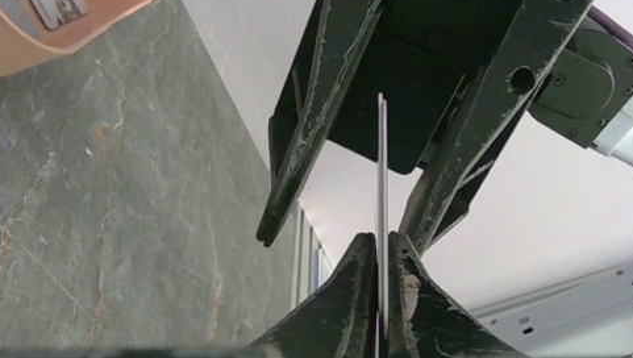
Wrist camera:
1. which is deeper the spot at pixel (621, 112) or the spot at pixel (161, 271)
the spot at pixel (161, 271)
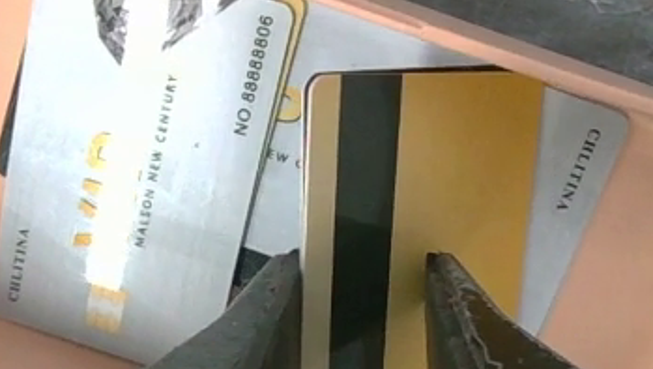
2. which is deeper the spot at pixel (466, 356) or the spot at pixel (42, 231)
the spot at pixel (42, 231)
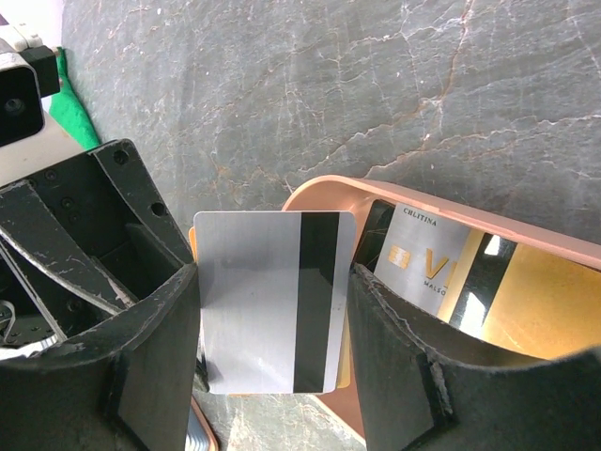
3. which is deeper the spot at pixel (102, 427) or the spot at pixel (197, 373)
the spot at pixel (197, 373)
